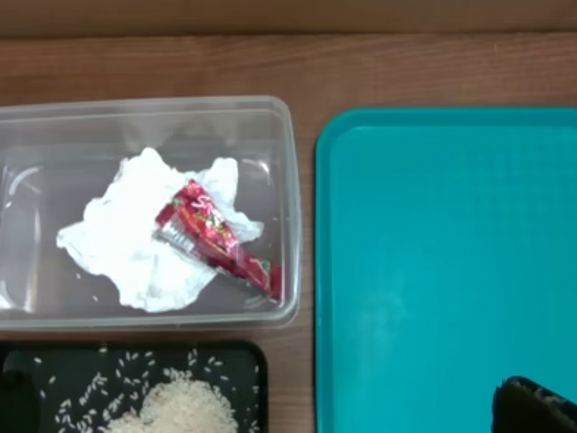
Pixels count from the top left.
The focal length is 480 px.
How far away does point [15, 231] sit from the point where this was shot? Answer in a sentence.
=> The depth of point [15, 231] is 47 cm.
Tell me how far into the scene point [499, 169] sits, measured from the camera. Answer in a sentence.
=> The estimated depth of point [499, 169] from the camera is 49 cm.
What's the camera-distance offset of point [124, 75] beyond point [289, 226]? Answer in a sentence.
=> How much farther point [124, 75] is than point [289, 226] from the camera: 14 cm.
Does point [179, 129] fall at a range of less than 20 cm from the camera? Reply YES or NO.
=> NO
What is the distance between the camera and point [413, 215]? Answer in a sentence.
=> From the lens, point [413, 215] is about 48 cm away.
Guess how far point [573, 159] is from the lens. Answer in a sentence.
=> As far as I can tell, point [573, 159] is 50 cm from the camera.
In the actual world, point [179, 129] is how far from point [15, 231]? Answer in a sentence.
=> Point [179, 129] and point [15, 231] are 20 cm apart.
